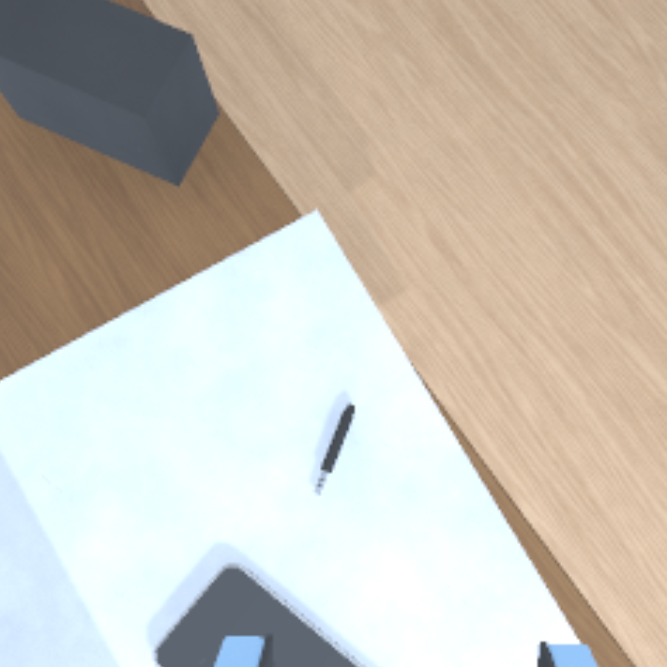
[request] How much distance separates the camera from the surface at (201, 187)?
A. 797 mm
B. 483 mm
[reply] B.
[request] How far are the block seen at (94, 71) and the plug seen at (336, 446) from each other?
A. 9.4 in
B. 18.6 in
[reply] A.
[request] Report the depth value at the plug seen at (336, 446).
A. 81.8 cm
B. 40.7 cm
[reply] B.
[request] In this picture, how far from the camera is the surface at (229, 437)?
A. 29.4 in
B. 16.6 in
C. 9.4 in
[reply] B.
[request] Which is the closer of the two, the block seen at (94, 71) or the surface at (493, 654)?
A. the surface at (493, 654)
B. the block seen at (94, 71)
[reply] A.
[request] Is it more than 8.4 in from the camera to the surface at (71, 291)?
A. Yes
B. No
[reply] A.
